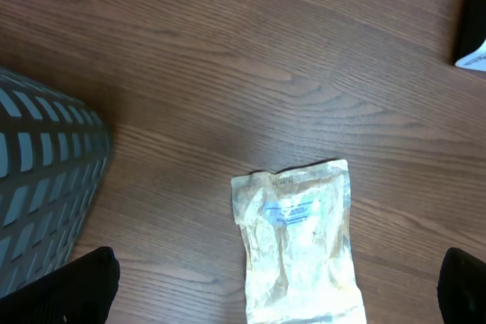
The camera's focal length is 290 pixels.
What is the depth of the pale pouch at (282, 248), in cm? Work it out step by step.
Actual size ≈ 13.7 cm
Endpoints: (245, 253), (349, 241)
Size in pixels = √((349 − 245)² + (253 − 241)²) = 105 px
Depth = focal length × actual size ÷ size in pixels = 290 × 13.7 ÷ 105 = 37.8 cm
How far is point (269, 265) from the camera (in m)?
0.373
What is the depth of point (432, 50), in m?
0.376
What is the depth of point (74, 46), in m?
0.341
